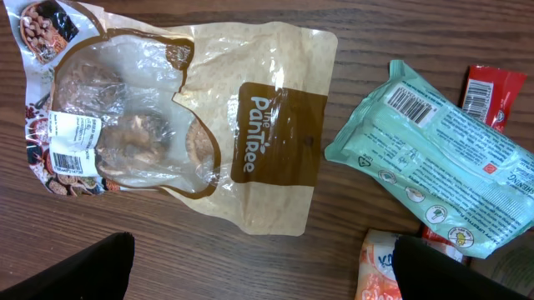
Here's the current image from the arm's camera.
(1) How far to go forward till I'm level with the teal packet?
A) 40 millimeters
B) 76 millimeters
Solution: B
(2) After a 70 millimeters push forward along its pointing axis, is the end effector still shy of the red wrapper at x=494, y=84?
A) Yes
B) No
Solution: A
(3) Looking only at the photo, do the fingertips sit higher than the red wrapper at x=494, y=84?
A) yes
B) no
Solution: B
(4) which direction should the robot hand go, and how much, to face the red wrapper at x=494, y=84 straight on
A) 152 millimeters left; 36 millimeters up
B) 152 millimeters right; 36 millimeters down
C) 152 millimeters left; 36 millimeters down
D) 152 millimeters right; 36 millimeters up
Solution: D
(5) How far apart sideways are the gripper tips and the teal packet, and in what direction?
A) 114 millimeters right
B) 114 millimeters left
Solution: A
